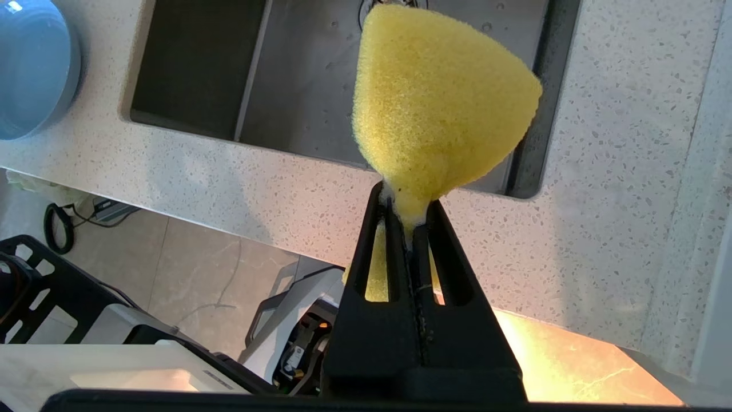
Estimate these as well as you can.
Input: I need to know which of point (x=216, y=292) and point (x=686, y=384) is farther from the camera.
Output: point (x=216, y=292)
Input: which one is more distant point (x=274, y=39) or point (x=388, y=36)
Output: point (x=274, y=39)
Input: From where this photo was taken, how far away is point (x=418, y=340)? Roughly is fine.
Output: approx. 73 mm
Input: What distance is point (x=127, y=141) from the camera at? Roughly is fine.
Output: approx. 472 mm
Input: What's the depth of point (x=613, y=396) in this frame? Roughly is fine.
Output: approx. 1068 mm
